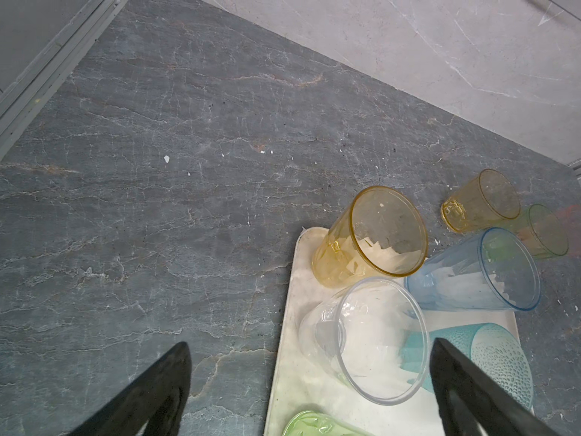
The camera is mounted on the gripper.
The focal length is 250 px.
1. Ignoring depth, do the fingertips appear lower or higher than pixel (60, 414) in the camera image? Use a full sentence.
In the camera image, the fingertips appear higher than pixel (60, 414).
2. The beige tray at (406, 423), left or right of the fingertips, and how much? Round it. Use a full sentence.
Compared with the fingertips, the beige tray at (406, 423) sits off to the side by 12 centimeters to the right.
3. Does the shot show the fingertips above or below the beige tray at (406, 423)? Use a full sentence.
In the shot, the fingertips are above the beige tray at (406, 423).
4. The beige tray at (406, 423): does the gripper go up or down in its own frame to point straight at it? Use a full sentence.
For pointing at the beige tray at (406, 423), the required vertical shift in the gripper's own frame is down.
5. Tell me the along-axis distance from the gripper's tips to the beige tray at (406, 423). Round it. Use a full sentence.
The remaining forward travel before the fingers are even with the beige tray at (406, 423) is 11 centimeters.
